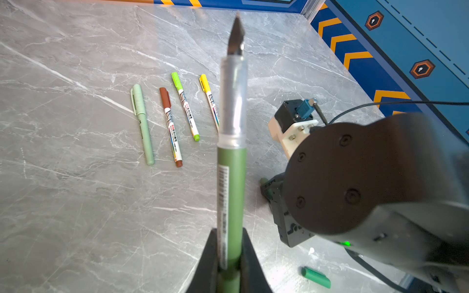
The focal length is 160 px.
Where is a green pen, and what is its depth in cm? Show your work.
Position in the image: (135, 92)
Edges: (134, 85), (150, 165)
Size in pixels = sqrt((150 - 134)^2 + (165 - 85)^2) = 82 px
Actual size: about 13.5 cm
Distance from the camera = focal length * actual size / size in pixels = 160 * 13.5 / 82 = 26.3 cm
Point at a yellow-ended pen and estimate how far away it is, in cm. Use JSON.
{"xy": [204, 82], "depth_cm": 33.1}
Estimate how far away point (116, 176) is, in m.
0.22
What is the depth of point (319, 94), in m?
0.44
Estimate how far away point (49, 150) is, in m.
0.21
